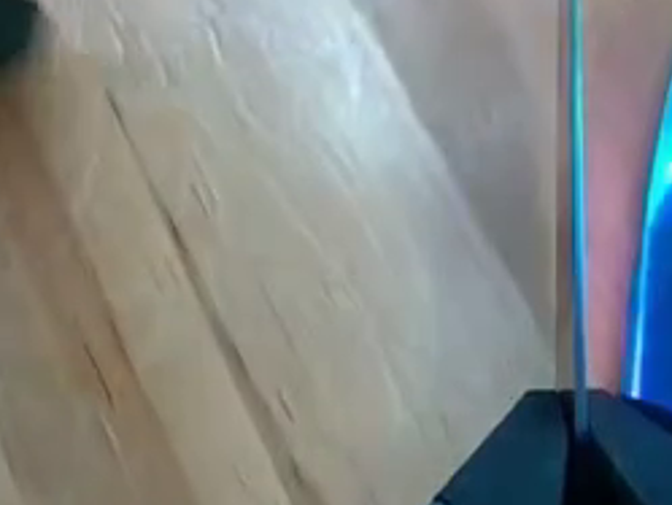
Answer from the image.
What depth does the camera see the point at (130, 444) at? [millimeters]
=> 129 millimeters.
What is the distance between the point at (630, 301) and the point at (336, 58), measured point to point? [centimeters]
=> 5 centimeters.
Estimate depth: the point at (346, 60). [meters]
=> 0.12 meters.
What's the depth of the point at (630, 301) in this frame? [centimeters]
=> 10 centimeters.
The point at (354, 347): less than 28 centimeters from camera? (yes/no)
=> Yes.
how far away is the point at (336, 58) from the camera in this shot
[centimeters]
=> 12 centimeters.
